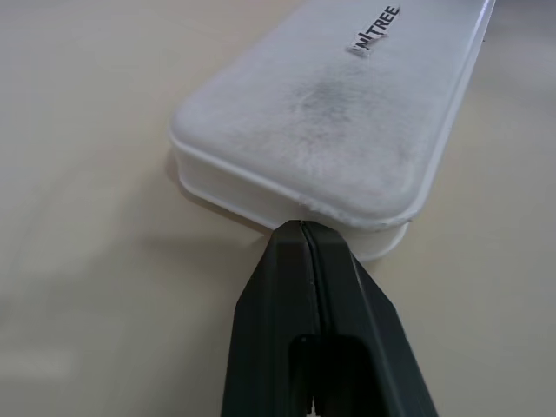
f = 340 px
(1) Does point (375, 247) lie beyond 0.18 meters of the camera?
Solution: nope
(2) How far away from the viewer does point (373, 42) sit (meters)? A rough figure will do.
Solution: Estimated at 0.13 meters.
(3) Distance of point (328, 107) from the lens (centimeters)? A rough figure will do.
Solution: 11 centimeters.
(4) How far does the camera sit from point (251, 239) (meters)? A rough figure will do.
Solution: About 0.11 meters.
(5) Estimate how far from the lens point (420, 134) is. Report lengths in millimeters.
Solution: I'd estimate 102 millimeters.
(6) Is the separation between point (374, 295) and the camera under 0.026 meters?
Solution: nope
